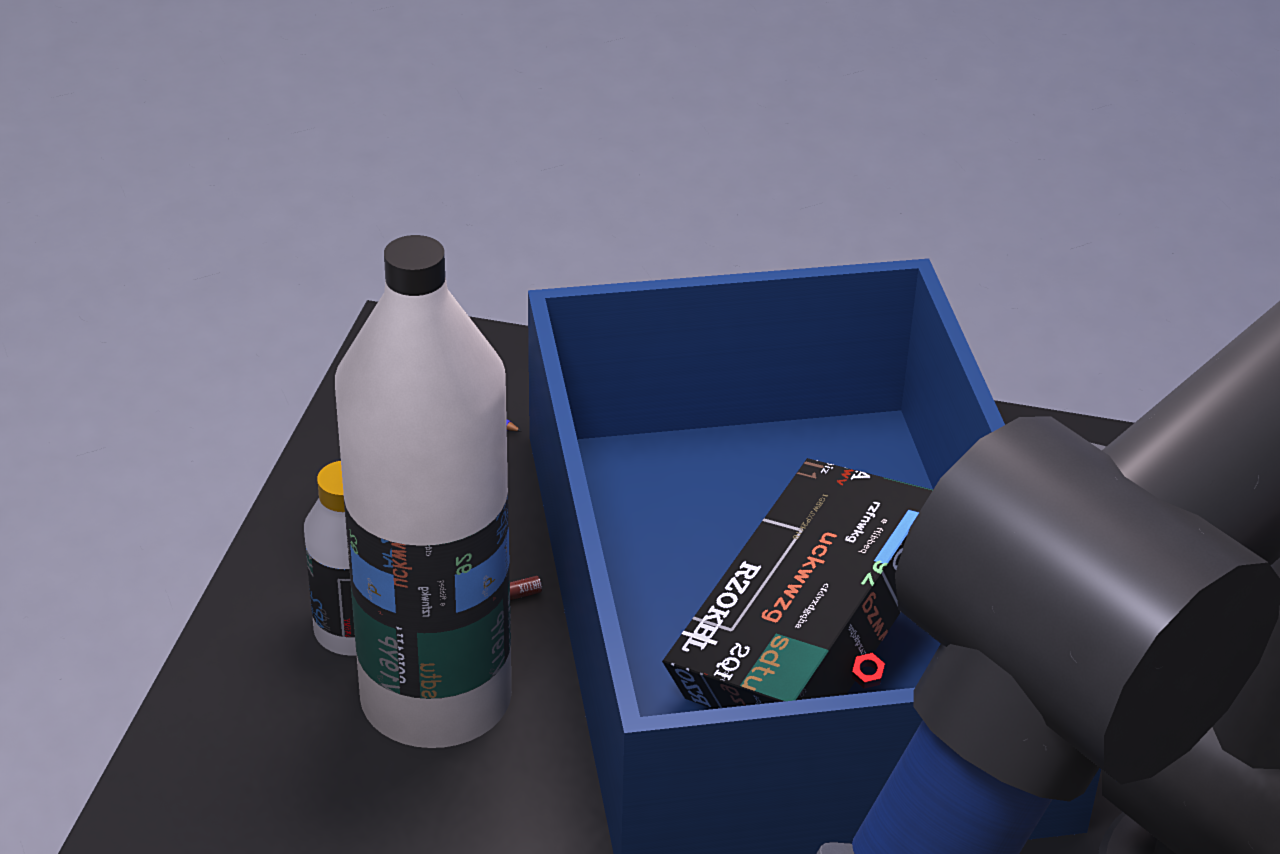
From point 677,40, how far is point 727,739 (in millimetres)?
2075

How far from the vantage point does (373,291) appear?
2647 mm

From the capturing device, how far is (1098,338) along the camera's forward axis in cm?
260.8

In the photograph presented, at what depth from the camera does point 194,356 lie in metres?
2.544

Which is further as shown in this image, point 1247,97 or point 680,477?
point 1247,97

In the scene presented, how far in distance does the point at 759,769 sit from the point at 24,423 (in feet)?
4.845

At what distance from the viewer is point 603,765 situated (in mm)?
1242

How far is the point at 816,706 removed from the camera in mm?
1155

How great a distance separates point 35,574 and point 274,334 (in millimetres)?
444

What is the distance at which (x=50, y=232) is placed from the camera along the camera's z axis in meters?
2.725

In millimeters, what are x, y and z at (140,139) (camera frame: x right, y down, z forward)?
(-634, -365, 2888)

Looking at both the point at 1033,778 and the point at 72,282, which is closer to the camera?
the point at 1033,778

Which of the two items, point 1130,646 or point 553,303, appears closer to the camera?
point 1130,646

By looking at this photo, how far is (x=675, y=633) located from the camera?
1.360 m

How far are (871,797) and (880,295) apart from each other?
38.5cm

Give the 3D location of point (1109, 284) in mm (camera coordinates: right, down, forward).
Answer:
(555, -169, 2690)

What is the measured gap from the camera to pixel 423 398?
3.734ft
